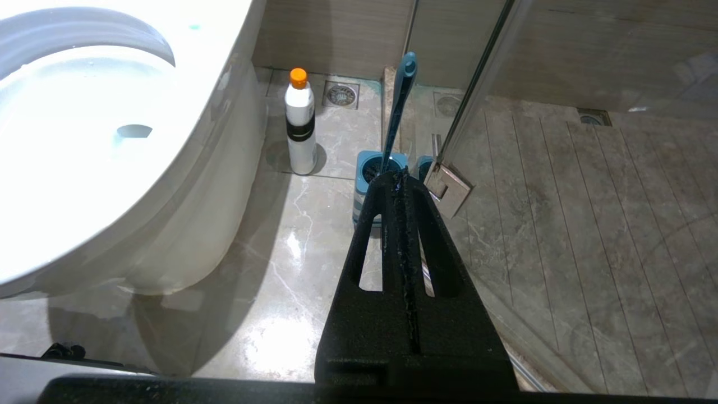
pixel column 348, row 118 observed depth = 40.3 inches
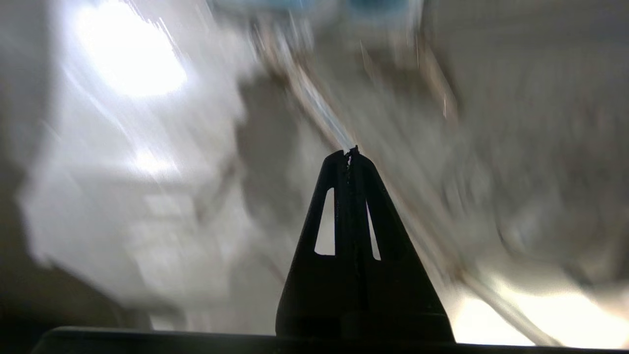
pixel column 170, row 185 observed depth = 19.4 inches
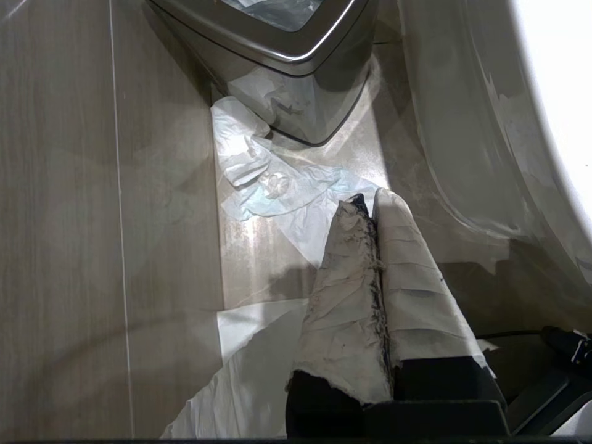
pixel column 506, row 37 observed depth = 9.3 inches
